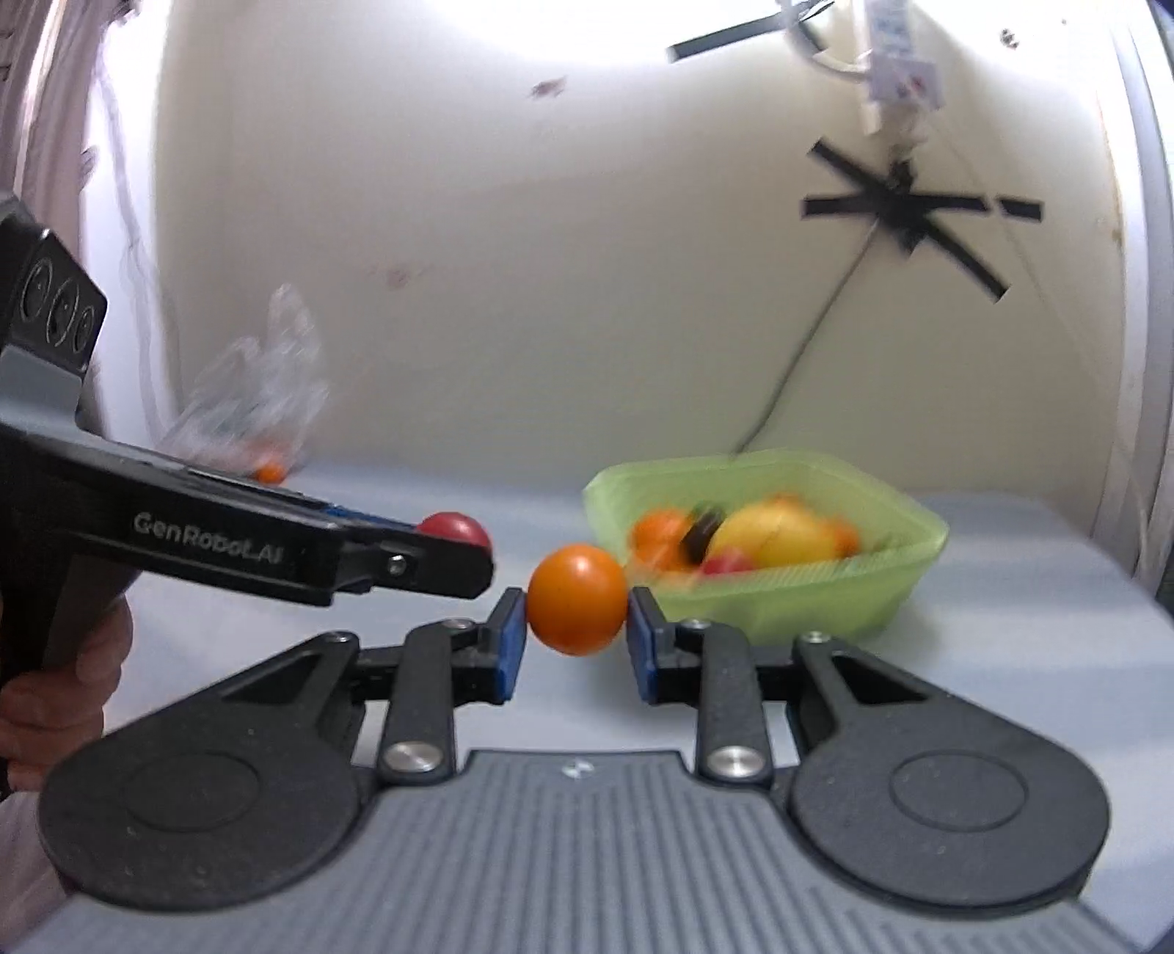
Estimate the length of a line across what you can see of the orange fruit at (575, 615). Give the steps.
Physical size ≈ 2.8 cm
Edges: (572, 655), (581, 544)
Apparent size = √((581 − 572)² + (655 − 544)²) = 111 px
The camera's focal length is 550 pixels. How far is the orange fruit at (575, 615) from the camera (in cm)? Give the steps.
Distance from the camera = focal length × physical size / apparent size = 550 × 2.8 / 111 = 13.9 cm
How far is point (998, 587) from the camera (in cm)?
25.3
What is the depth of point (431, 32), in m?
0.43
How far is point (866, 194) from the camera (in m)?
0.35
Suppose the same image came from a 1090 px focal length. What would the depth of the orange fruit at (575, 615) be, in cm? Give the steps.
Distance from the camera = focal length × physical size / apparent size = 1090 × 2.8 / 111 = 27.5 cm
